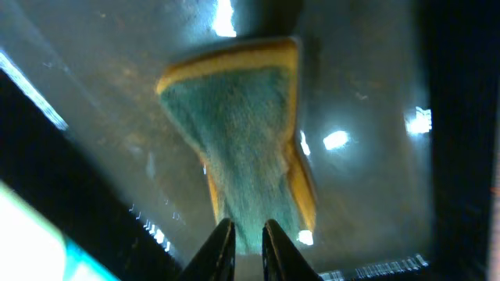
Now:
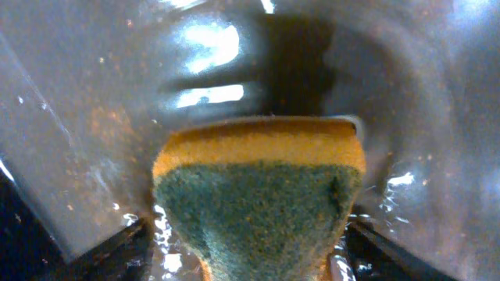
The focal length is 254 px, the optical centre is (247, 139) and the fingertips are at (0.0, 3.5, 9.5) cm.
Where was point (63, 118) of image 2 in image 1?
[85, 79]
